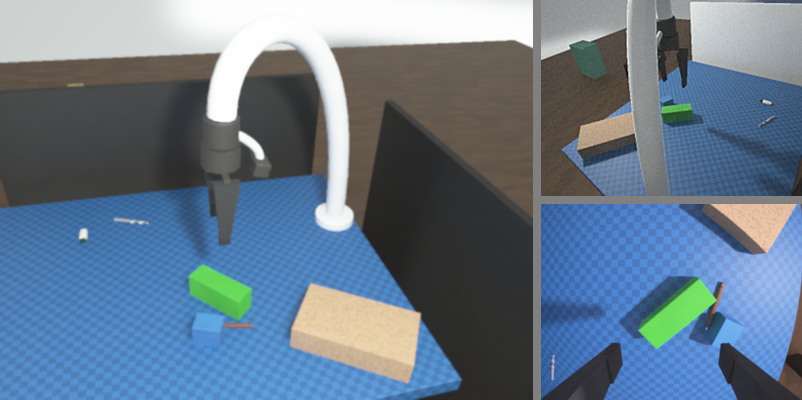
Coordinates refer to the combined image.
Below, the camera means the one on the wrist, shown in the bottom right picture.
### how about the box at column 753, row 210, is it farther than 31 cm from the camera
Yes or no?
No

### Which is nearer to the camera, would you say: the block at column 676, row 312 or point column 785, row 275?
The block at column 676, row 312

### So how far away from us is the pen at column 715, row 304 in this picture?
27.1 cm

### camera to point column 601, row 248 longer than camera to point column 720, row 214? Yes or no?
Yes

### What is the depth value of point column 799, row 290?
27.3 cm

